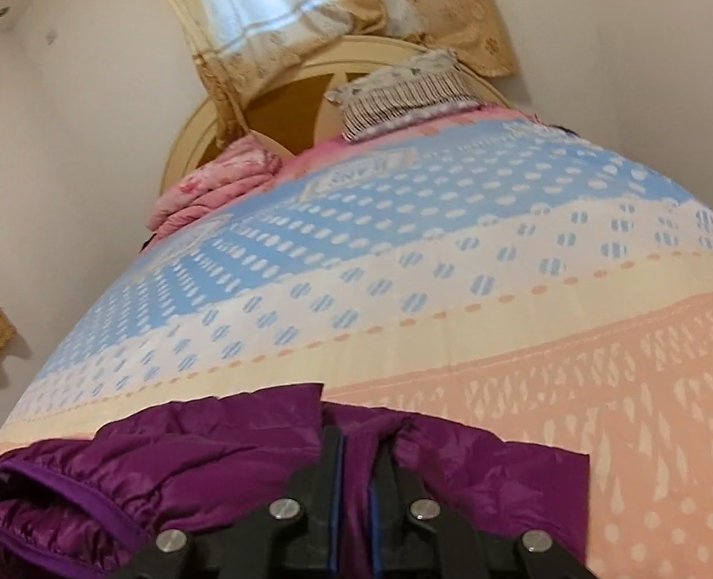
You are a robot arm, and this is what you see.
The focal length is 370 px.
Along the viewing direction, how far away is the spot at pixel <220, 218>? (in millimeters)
1086
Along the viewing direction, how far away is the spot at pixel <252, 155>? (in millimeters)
1356
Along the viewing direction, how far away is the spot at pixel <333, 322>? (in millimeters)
372
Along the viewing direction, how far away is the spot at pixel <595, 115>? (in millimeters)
1370
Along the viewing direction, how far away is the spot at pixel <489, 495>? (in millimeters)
127
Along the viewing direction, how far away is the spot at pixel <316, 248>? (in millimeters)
556
